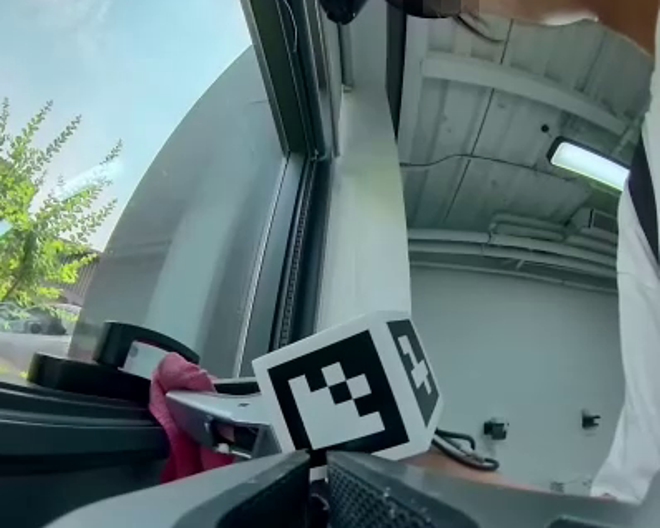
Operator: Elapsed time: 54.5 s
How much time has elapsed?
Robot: The elapsed time is 54.5 seconds.
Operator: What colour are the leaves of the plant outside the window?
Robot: The leaves are green.
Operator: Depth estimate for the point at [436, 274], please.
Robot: Roughly 2.43 m
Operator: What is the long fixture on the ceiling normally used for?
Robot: Lighting the room
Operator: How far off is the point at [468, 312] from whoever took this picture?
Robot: Roughly 2.20 m
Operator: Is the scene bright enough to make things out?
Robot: Yes, the scene is well lit, with daylight coming in through the window.
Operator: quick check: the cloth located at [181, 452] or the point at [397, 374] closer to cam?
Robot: The point at [397, 374]
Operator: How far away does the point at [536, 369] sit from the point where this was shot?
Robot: Roughly 1.85 m
